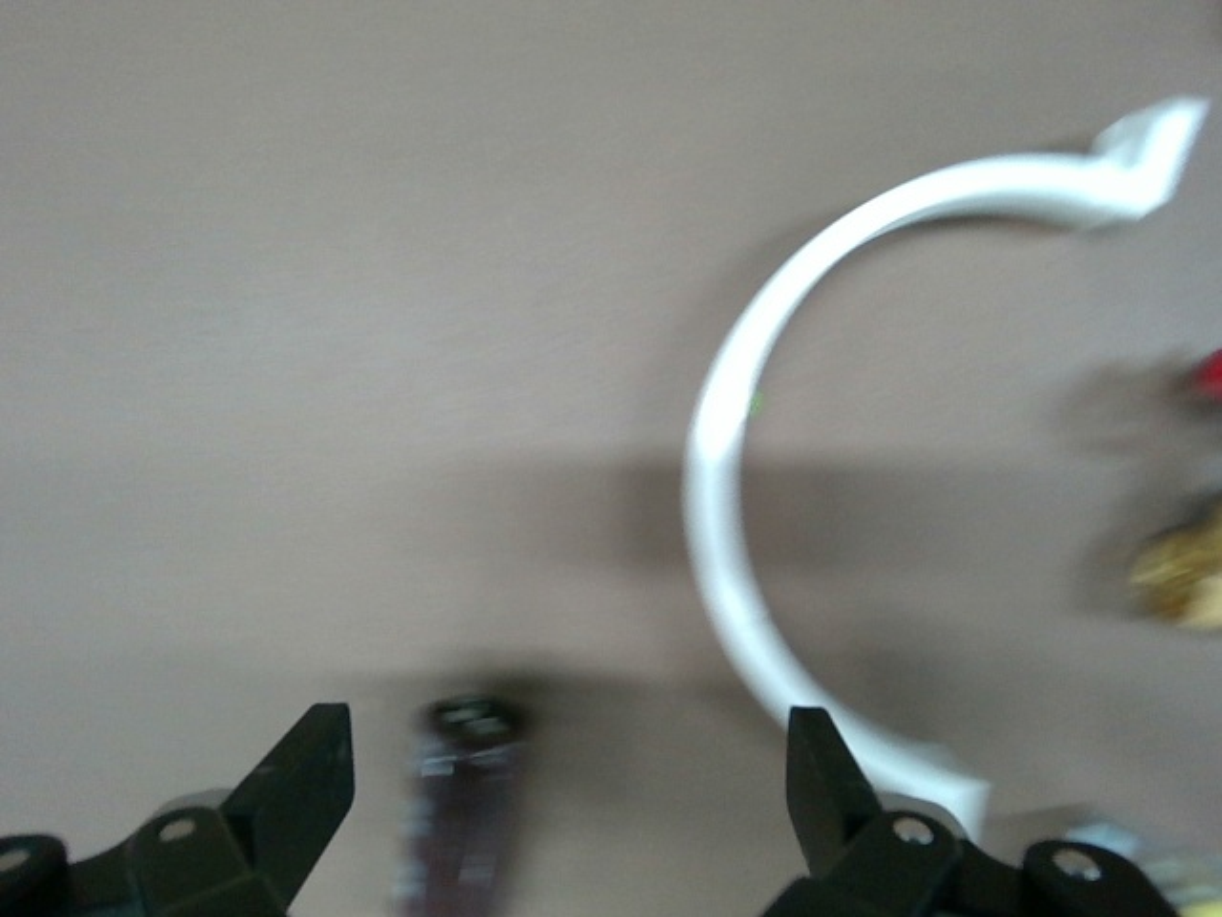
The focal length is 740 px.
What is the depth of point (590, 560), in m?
0.209
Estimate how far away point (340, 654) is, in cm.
21.2
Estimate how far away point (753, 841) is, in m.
0.211
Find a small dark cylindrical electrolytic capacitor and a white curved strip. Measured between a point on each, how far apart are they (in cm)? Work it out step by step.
Small dark cylindrical electrolytic capacitor: at (468, 755), depth ≈ 18.6 cm
White curved strip: at (1127, 180), depth ≈ 17.6 cm
Offset in the image plane ≈ 21.4 cm
Depth offset = 18.6 - 17.6 = 1.0 cm
Total distance = sqrt(offset in the image plane^2 + depth offset^2) = sqrt(21.4^2 + 1.0^2) = 21.4 cm
